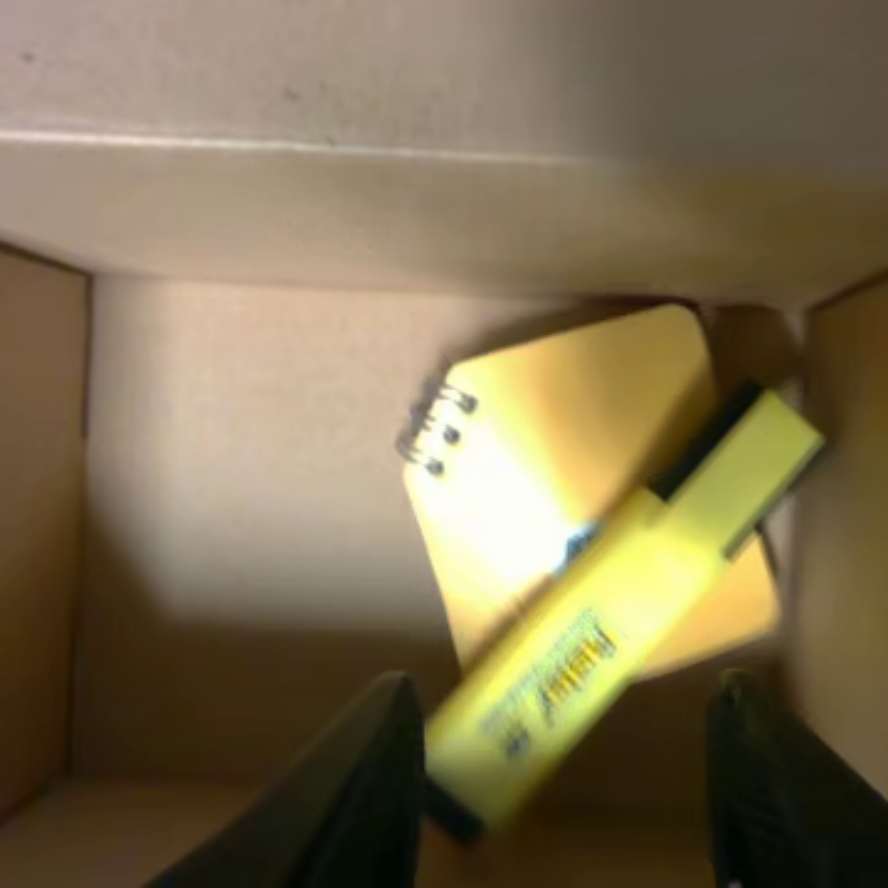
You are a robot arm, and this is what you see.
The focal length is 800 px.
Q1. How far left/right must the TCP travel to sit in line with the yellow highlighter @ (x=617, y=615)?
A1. 12 mm to the right.

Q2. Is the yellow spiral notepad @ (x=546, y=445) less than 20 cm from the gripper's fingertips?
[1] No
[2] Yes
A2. [2] Yes

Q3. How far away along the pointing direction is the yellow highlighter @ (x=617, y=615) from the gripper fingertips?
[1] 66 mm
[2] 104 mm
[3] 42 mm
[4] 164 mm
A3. [1] 66 mm

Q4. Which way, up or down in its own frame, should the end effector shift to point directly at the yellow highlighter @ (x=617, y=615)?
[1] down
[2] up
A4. [1] down

